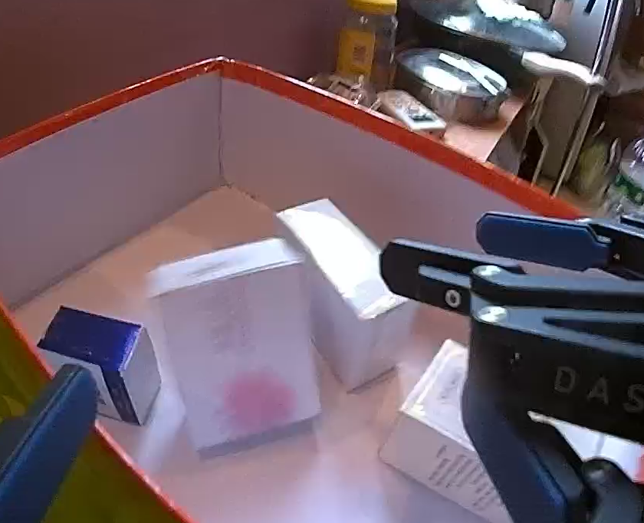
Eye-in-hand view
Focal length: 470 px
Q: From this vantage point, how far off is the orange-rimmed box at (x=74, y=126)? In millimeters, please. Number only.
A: 264
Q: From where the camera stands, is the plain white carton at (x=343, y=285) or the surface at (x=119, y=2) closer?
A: plain white carton at (x=343, y=285)
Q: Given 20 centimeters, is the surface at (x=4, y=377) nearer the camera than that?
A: no
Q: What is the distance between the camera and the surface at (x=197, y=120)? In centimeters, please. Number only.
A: 34.8
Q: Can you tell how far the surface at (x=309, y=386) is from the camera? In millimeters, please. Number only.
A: 239
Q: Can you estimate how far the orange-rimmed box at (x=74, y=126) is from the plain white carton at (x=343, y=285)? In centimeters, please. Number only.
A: 19.5
